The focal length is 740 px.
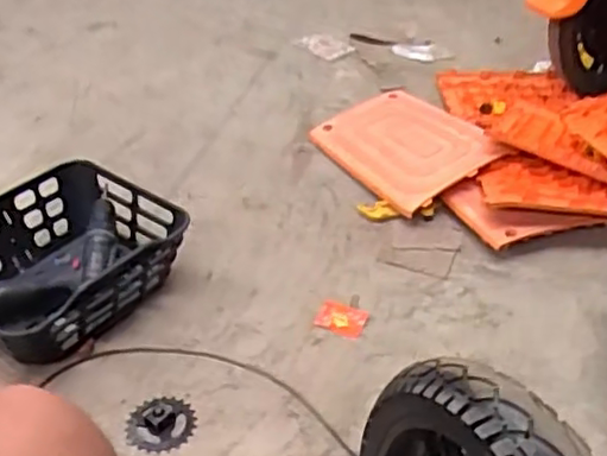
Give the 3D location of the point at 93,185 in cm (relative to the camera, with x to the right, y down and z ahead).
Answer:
(-33.0, -6.3, 121.1)

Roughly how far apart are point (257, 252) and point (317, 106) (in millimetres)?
465

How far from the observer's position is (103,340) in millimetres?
1070

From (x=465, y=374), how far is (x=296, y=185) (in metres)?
0.865

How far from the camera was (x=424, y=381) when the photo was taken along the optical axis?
22.27 inches

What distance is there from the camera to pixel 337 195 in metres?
1.354

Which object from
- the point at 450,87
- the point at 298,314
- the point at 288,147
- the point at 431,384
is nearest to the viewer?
the point at 431,384

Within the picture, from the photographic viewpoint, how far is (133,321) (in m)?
1.090

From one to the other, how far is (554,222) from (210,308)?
577 millimetres

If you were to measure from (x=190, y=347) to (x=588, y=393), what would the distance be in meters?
0.561

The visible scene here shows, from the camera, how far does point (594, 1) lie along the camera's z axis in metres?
1.424

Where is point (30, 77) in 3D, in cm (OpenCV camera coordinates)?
(-56.8, -30.8, 163.9)

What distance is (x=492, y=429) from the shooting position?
47.8 centimetres

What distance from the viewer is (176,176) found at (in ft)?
4.585

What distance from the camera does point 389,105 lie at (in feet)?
4.943

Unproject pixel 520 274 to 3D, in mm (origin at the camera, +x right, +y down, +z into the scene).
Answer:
(354, 77, 1187)

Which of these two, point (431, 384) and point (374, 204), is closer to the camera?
point (431, 384)

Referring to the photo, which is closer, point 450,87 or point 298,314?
point 298,314

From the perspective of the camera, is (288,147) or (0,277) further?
(288,147)

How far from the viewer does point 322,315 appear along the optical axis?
1.091 m

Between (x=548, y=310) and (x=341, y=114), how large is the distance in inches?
23.84

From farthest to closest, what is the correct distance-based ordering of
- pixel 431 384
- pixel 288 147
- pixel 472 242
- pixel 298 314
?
1. pixel 288 147
2. pixel 472 242
3. pixel 298 314
4. pixel 431 384

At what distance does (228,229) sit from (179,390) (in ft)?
1.220
